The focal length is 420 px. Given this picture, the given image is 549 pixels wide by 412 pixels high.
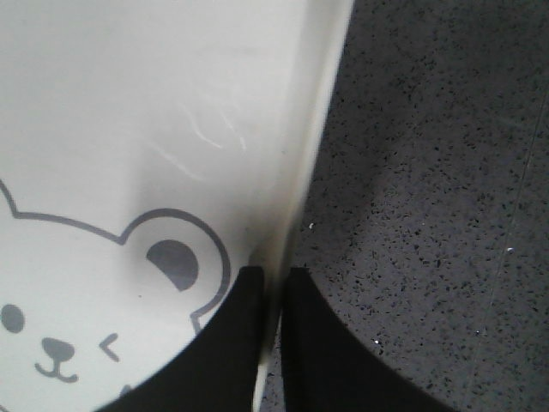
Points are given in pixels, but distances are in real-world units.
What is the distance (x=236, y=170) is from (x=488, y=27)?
206mm

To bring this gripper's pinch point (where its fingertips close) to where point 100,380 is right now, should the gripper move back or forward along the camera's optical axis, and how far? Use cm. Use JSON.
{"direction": "forward", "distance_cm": 2.0}

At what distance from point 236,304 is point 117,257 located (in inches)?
2.23

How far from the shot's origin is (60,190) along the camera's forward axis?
0.133m

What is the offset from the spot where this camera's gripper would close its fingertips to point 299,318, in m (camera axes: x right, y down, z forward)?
(0.005, -0.004, -0.032)

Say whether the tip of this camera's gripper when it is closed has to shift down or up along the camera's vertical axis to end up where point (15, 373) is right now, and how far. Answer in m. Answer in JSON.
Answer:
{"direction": "down", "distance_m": 0.032}

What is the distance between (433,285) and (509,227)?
0.177 feet

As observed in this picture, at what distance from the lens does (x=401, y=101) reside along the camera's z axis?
253 millimetres

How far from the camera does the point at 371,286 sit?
247 millimetres

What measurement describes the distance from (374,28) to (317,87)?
0.155 m

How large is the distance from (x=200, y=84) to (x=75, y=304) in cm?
8.0

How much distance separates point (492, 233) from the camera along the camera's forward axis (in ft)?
0.796

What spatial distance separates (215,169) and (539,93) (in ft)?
0.697

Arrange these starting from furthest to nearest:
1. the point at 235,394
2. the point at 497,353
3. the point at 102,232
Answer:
the point at 497,353, the point at 102,232, the point at 235,394

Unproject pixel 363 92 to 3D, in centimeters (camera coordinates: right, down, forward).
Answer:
(5.4, -5.8, 25.3)

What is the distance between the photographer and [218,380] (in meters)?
0.066

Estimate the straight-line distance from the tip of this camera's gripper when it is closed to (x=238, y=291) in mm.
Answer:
24

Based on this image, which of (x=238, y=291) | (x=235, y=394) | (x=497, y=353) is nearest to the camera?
(x=235, y=394)

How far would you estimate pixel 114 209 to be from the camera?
132mm

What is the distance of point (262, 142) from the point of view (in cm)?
12.2

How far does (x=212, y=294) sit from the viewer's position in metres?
0.132

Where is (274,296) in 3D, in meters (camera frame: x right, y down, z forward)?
(0.000, 0.029, 0.115)

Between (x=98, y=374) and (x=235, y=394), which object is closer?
(x=235, y=394)

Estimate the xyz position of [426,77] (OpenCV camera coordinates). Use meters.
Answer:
(0.091, -0.067, 0.253)

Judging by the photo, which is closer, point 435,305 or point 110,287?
point 110,287

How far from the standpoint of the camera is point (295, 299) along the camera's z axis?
3.75 inches

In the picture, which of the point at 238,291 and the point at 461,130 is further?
the point at 461,130
